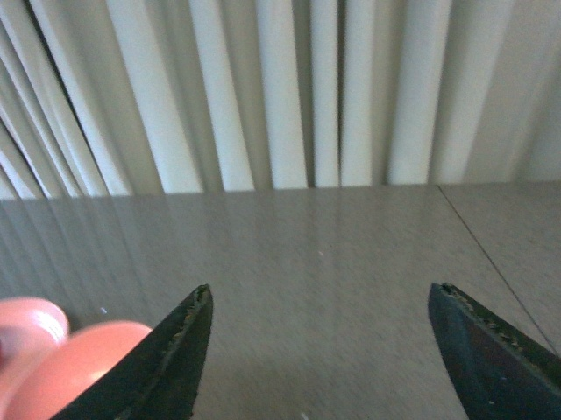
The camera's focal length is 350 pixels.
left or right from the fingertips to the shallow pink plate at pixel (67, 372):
Left
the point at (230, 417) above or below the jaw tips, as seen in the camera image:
Below
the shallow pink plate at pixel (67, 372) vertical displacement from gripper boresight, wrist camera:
24.6 centimetres down
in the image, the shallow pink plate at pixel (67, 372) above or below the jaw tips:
Below
